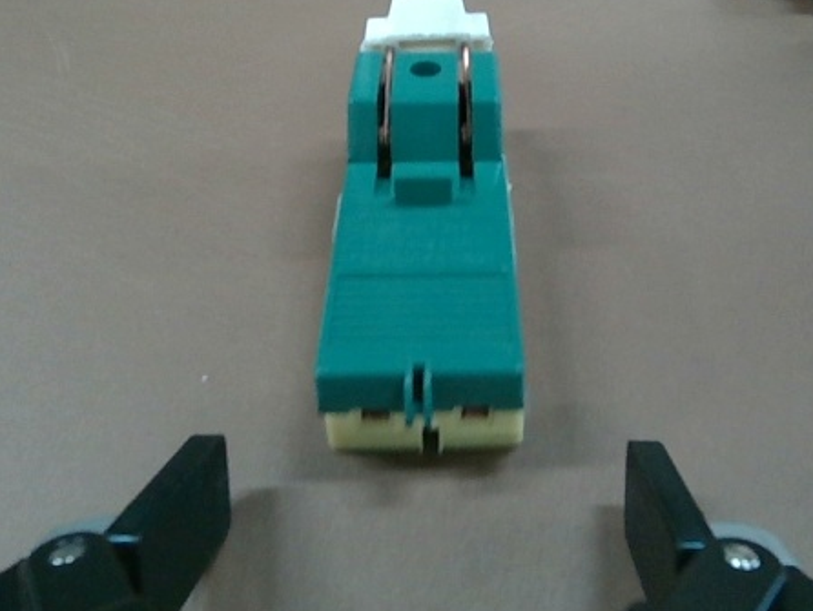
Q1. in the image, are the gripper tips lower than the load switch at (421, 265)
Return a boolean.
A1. true

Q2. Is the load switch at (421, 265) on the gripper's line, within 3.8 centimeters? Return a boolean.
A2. false

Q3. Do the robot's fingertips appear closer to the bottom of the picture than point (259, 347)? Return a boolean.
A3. true

